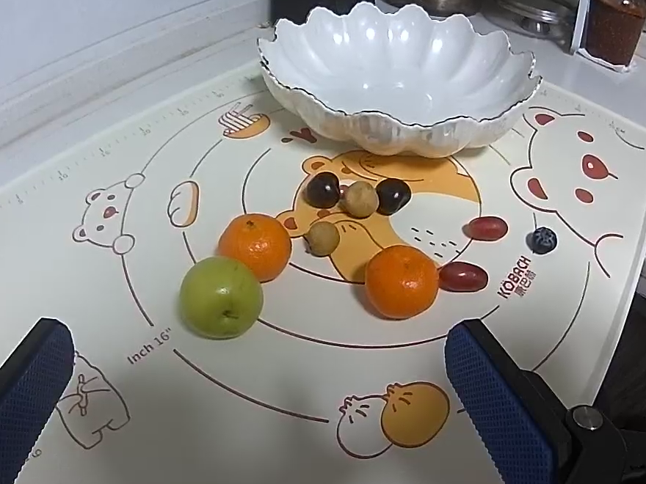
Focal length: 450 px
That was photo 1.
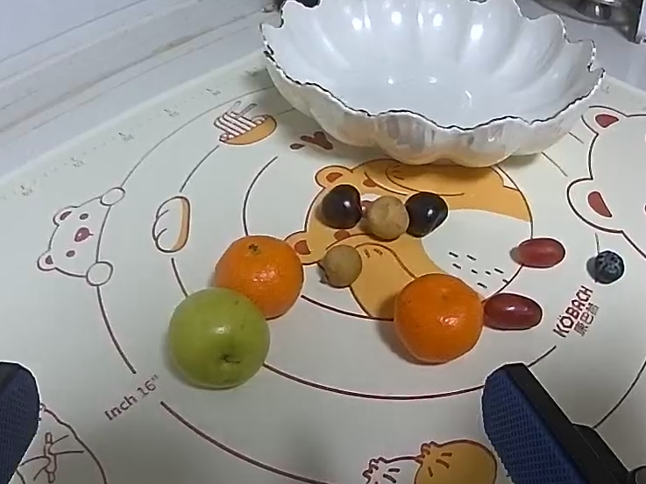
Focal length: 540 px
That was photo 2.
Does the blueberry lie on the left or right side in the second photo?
Right

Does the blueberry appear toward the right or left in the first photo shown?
Right

